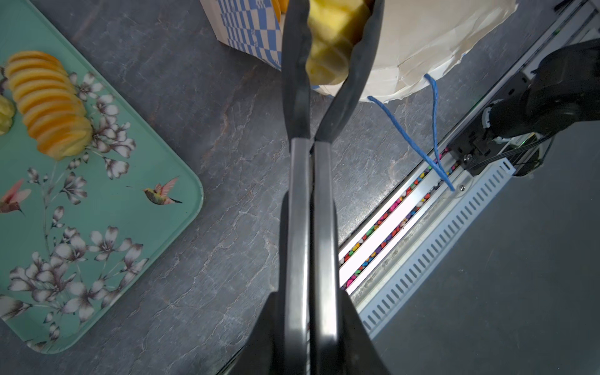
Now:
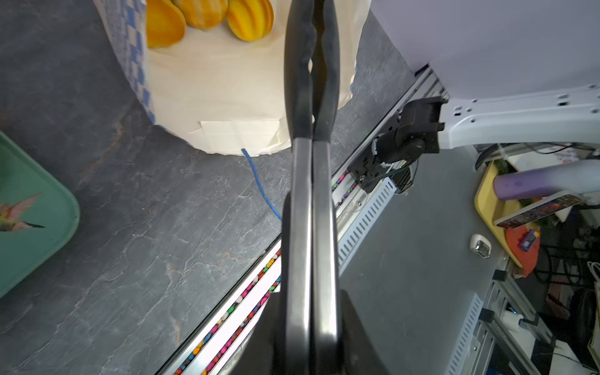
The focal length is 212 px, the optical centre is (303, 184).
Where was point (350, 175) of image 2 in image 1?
[450, 154]
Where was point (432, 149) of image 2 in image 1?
[594, 115]
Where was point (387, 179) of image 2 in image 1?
[503, 159]
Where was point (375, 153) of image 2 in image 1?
[487, 125]
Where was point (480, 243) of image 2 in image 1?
out of view
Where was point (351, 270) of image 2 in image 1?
[449, 263]
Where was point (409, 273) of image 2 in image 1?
[529, 276]
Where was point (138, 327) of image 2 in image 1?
[246, 288]
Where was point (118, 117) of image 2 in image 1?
[224, 109]
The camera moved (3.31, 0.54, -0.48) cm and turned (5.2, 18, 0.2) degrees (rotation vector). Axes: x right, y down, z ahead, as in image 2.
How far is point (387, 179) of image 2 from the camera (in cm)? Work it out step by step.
In image 1: (503, 159)
Lens distortion: small
Without the rotation = (503, 159) rotated by (-5.2, -18, -0.2) degrees = (403, 181)
Disparity in x = 403 - 387 = 16 px
Pixels from centre = 403 - 303 = 100 px
Depth = (focal length * move right - pixels from centre * move ahead) / disparity = (212 * 3.31 - 100 * (-0.48)) / 16 = (701.72 - (-48)) / 16 = 749.72 / 16 = 46.9 cm
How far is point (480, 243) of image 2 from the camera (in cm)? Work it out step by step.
In image 1: out of view, so can't triangulate
Depth by eye ≈ 54.1 cm
